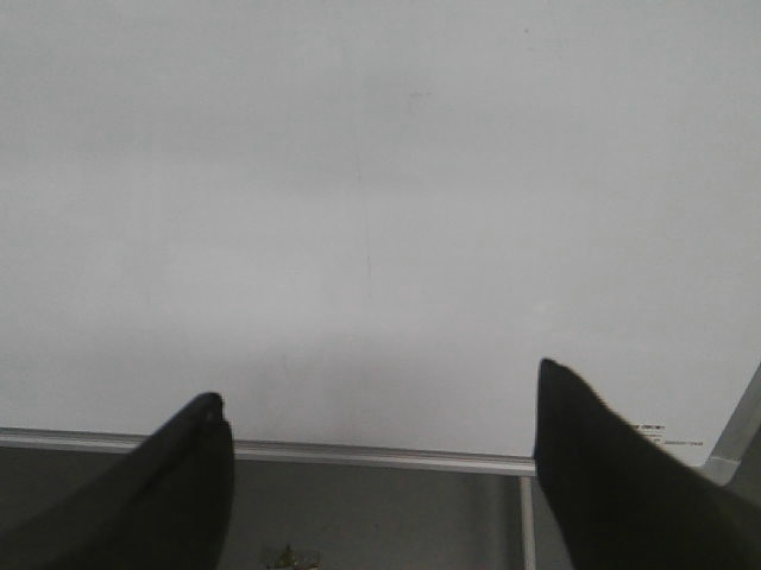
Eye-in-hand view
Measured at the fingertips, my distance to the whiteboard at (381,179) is 18.7 centimetres.
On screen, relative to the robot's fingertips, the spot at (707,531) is lower.
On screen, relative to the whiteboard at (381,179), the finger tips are lower.
